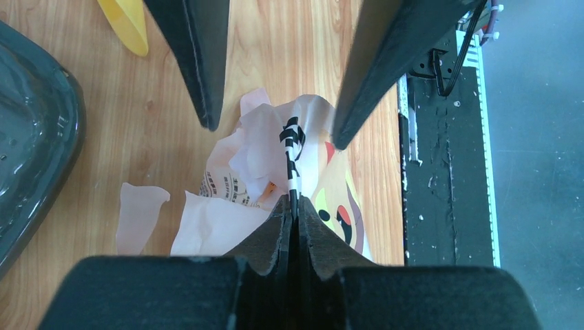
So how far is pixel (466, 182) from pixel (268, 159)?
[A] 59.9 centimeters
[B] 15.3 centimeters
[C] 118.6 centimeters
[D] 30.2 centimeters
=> D
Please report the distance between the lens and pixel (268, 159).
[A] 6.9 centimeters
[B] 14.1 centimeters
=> B
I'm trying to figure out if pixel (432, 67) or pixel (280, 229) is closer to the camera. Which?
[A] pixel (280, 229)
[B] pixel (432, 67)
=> A
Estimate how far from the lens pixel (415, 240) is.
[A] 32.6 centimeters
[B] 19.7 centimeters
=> A
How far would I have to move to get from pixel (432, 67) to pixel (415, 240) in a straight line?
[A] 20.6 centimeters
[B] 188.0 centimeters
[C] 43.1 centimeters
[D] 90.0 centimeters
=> A
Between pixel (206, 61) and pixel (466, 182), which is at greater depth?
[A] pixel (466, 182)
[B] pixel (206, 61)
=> A
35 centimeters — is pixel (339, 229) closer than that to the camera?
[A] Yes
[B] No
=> A
